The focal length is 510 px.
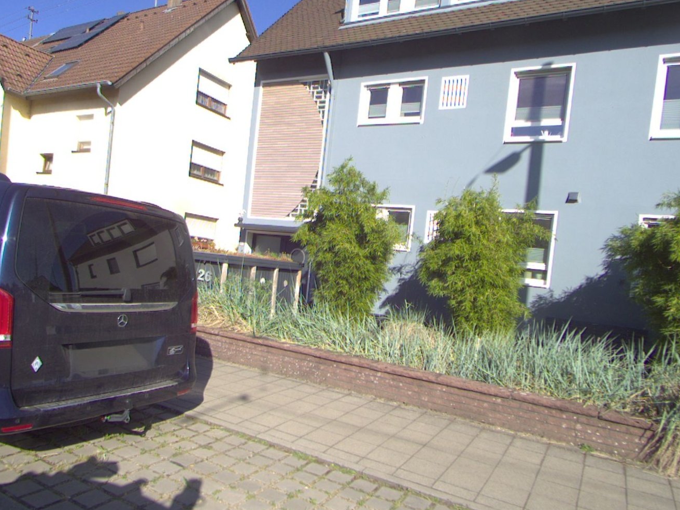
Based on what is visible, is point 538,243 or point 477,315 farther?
point 538,243

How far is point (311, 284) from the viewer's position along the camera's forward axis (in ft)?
42.9

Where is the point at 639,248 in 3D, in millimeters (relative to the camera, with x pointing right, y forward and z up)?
(4446, 7971, 90)

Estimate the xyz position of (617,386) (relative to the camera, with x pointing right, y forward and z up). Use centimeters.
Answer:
(272, 517, -125)

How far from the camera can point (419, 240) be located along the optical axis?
438 inches

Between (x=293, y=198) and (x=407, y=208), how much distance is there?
10.6 ft

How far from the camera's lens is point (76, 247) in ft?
10.5

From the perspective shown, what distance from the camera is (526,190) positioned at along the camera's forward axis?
1095cm

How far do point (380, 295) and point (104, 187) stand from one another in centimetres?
1052

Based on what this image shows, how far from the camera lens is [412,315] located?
33.0ft

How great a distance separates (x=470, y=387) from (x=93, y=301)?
12.3 feet

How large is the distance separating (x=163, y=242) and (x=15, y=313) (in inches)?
50.7

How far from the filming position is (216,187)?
21454mm

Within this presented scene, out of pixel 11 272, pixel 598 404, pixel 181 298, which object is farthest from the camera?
pixel 598 404

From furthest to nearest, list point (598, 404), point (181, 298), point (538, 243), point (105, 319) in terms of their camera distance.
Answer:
point (538, 243), point (598, 404), point (181, 298), point (105, 319)

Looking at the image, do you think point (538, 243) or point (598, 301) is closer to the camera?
point (598, 301)

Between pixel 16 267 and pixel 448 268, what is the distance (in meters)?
7.27

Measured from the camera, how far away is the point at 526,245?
30.4ft

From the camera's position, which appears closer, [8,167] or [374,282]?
[374,282]

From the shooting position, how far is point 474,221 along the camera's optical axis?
9.10 metres

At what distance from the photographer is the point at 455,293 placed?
9222 mm

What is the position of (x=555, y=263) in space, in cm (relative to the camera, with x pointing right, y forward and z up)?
(431, 1060, -17)

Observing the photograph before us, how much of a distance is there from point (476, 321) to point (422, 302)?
9.21 ft
